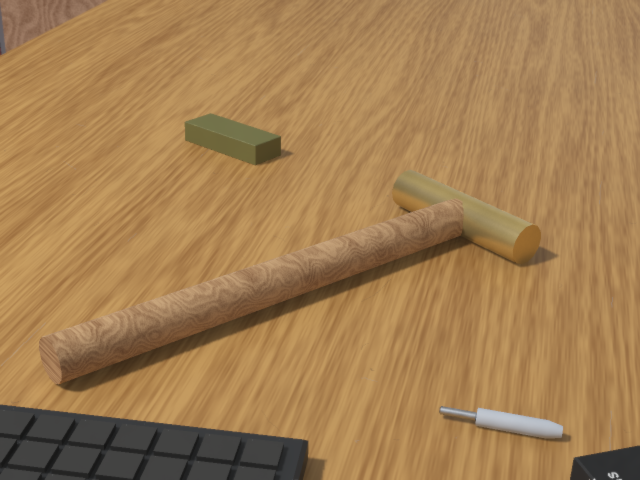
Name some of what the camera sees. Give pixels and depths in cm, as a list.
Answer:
- plug [508,422]: 46.9 cm
- hammer [290,276]: 56.5 cm

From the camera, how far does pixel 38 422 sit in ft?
1.452

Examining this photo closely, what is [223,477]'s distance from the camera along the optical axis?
41.3cm

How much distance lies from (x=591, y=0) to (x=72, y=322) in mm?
983

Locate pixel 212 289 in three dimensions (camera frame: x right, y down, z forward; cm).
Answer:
(-5.8, 2.7, 53.9)

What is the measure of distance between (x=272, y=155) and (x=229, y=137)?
0.036 meters

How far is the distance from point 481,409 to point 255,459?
117mm

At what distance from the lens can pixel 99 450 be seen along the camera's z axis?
42.6cm

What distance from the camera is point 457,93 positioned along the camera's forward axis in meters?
0.942

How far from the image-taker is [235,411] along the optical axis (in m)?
0.482

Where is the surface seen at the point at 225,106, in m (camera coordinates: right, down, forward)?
(-0.084, -0.119, 0.889)

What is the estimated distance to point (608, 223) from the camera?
68.9 cm

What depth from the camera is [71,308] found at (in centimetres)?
56.5

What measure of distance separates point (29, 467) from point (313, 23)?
32.87 inches

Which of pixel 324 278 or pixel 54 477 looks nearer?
pixel 54 477

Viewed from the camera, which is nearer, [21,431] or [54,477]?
[54,477]

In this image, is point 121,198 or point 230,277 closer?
point 230,277

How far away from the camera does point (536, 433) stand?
0.467 meters
